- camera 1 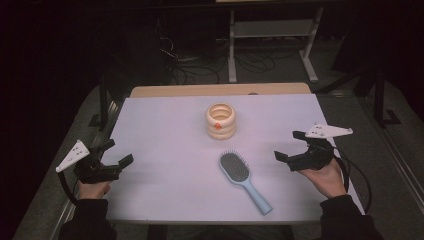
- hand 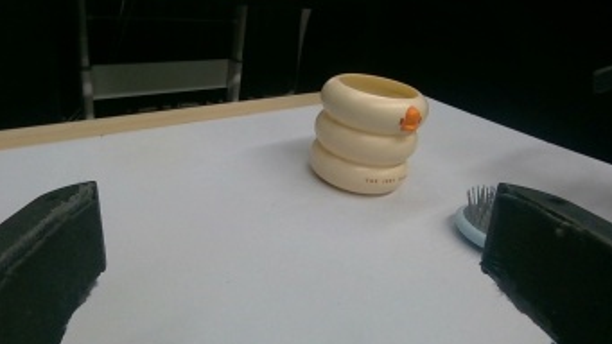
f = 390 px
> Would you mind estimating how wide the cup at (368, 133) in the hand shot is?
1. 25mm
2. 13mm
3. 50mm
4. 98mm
4.
